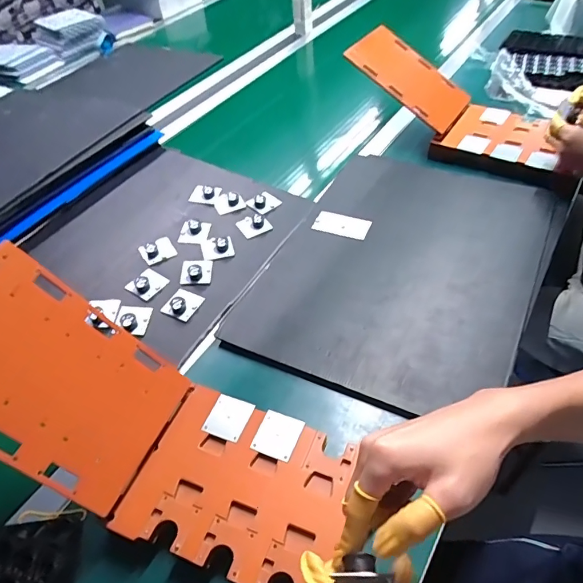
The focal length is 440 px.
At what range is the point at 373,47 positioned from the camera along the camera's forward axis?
0.817 m

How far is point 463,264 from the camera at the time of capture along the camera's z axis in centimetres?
64.8

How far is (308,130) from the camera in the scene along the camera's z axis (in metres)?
1.516

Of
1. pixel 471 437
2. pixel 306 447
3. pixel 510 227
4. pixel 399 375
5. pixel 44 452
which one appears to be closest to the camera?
pixel 471 437

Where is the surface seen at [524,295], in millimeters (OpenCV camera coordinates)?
(317, 6, 599)

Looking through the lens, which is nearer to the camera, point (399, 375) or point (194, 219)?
point (399, 375)

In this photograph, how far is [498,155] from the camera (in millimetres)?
767

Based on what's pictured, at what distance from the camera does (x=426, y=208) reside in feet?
2.359

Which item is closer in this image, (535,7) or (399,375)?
(399,375)

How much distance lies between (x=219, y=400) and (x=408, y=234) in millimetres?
384

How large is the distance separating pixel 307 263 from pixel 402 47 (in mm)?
484

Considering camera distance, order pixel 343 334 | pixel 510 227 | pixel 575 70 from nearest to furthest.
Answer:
pixel 343 334 < pixel 510 227 < pixel 575 70

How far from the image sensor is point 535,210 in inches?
27.54

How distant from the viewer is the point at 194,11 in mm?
1558

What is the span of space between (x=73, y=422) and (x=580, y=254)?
0.967 m

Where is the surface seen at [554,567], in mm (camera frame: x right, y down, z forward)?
(287, 301, 457)

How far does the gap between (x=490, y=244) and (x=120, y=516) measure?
59.8 cm

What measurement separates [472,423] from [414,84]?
79.9 centimetres

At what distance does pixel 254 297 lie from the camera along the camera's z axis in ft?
2.153

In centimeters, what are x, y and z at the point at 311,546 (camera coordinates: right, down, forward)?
(1.8, 23.4, 39.0)

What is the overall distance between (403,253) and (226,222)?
0.292 metres

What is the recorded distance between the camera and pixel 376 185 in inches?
30.73

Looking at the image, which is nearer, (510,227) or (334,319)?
(334,319)
